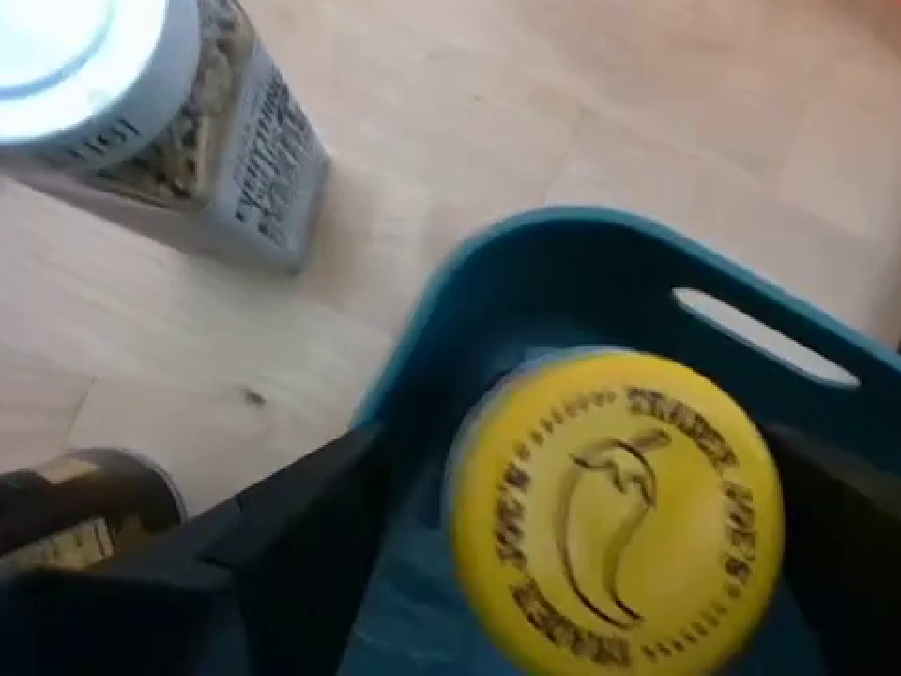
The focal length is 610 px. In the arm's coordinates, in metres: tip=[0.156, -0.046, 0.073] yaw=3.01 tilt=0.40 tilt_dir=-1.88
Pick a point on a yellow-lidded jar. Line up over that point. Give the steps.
Yellow-lidded jar: pixel (612, 507)
Where the gripper would land: (577, 445)
Error right in the image: about 0.001 m
Error up in the image: about -0.006 m
Image right, in the arm's axes = (cos(yaw), sin(yaw)) = (cos(3.01), sin(3.01)) = (-0.991, 0.131)
Image up, in the arm's axes = (-sin(yaw), cos(yaw)) = (-0.131, -0.991)
Move = error right * image right + error up * image up = 0.001 * (-0.991, 0.131) + (-0.006) * (-0.131, -0.991) = (0.000, 0.006) m
Goal = tip + move = (0.156, -0.046) + (0.000, 0.006) = (0.156, -0.040) m
Length of the move = sqrt(0.000^2 + 0.006^2) = 0.006 m
Lined up before moving (within 0.02 m)? 0.006 < 0.02, so yes
